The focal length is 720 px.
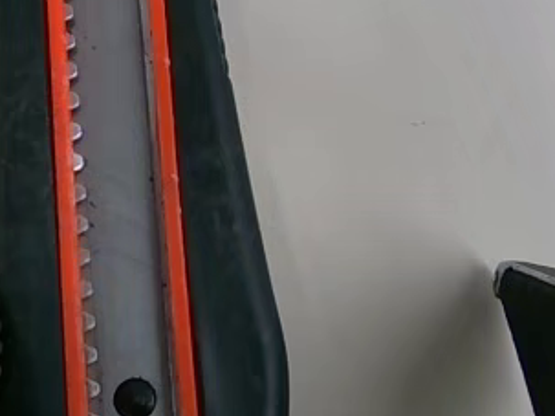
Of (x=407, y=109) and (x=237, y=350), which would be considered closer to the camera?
(x=237, y=350)

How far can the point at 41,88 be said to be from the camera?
0.299 feet

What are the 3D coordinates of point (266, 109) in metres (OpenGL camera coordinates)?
(-0.002, 0.015, -0.109)

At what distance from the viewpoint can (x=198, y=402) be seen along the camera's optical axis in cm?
8.0

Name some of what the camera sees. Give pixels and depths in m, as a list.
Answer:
- knife [121,186]: 0.092 m

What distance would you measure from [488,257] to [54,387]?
0.206ft

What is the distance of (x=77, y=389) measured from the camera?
3.20 inches

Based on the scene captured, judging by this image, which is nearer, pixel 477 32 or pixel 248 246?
pixel 248 246

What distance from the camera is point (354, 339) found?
0.101 metres

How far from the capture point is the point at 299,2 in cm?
11.3

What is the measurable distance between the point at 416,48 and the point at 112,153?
0.049 meters

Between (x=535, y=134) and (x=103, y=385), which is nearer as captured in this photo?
(x=103, y=385)

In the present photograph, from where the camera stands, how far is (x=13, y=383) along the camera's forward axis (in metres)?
0.081

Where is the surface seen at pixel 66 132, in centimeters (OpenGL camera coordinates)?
(-2.7, 1.0, -9.1)

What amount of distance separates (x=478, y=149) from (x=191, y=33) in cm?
4.6

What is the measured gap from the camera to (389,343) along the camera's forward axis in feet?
0.333

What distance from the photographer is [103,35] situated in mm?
98

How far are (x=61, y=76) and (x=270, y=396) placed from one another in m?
0.049
